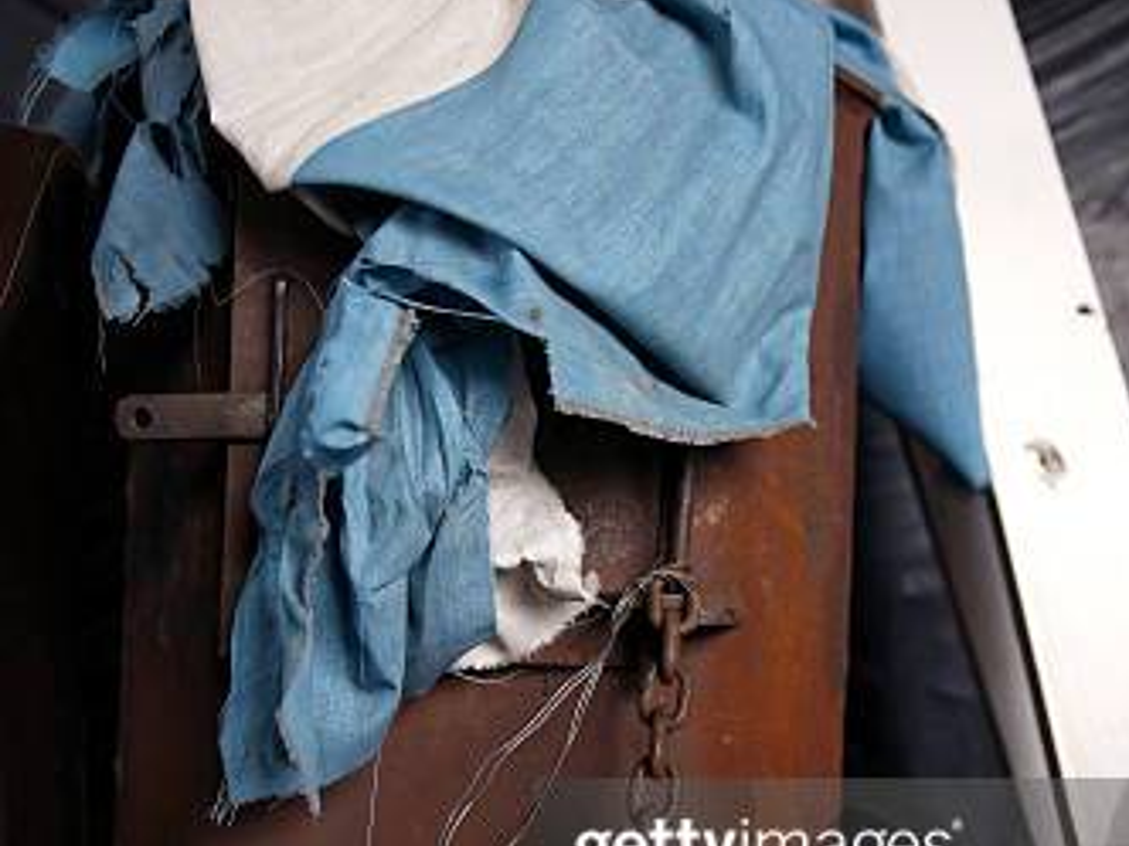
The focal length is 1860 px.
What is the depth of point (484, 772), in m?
1.176
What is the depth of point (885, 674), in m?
2.026
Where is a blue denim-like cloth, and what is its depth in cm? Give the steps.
Pixel: (545, 246)
Edge pixels: (232, 647), (872, 35)
Size in the image = sqrt((872 - 232)^2 + (647 - 35)^2) = 886 px
True size: about 54.6 cm
Distance from the camera = focal length * true size / size in the image = 1860 * 54.6 / 886 = 114.6 cm
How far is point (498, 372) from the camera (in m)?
1.150
